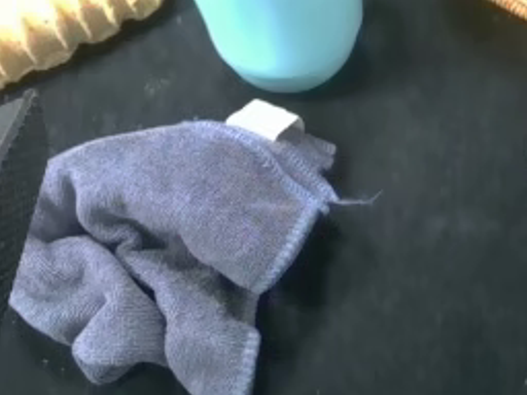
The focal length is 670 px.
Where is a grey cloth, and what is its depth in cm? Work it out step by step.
Location: (182, 206)
Edges: (139, 363), (208, 121)
Span in the image = √((208 − 139)² + (363 − 121)²) = 252 px
Physical span ≈ 9.8 cm
Depth = focal length × physical span / span in the image = 670 × 9.8 / 252 = 26.1 cm
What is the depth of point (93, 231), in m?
0.270
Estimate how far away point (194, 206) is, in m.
0.253
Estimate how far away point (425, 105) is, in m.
0.309
